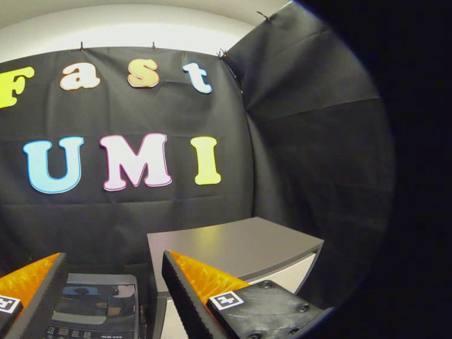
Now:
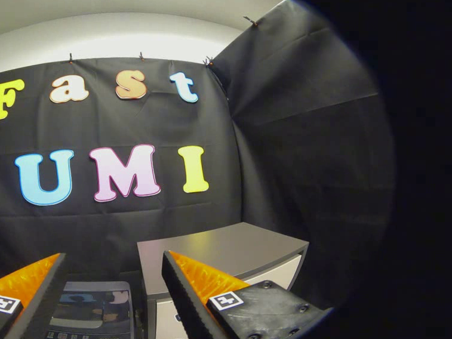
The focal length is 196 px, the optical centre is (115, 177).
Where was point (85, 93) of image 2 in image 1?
[96, 80]
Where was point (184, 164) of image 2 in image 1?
[197, 155]
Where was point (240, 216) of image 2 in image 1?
[252, 211]
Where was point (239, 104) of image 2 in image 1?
[253, 97]
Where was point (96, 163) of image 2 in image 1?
[106, 151]
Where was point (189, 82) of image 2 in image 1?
[202, 73]
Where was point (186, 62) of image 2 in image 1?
[199, 53]
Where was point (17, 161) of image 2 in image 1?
[26, 148]
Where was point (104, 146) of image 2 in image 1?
[115, 134]
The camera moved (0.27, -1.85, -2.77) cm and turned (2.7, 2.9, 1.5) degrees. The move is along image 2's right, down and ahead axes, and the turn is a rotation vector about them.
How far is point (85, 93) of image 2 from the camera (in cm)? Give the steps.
Match in image 1: (96, 80)
Lens distortion: too large to triangulate
Depth ≈ 105.6 cm
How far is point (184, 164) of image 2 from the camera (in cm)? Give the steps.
Match in image 1: (197, 155)
Lens distortion: too large to triangulate
Depth ≈ 109.7 cm
